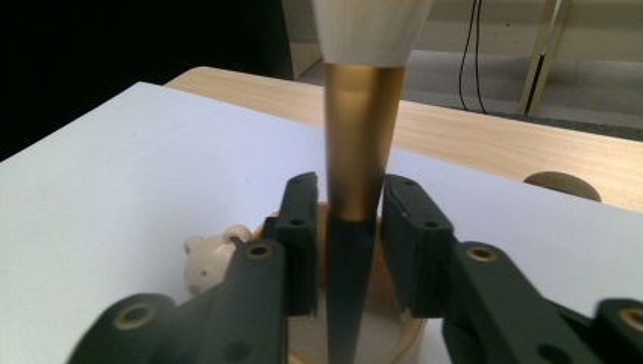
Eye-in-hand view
1. How wide is the gold ferrule, for grasping purposes?
~0.015 m.
2. Measure longest side of the gold ferrule.
~0.039 m.
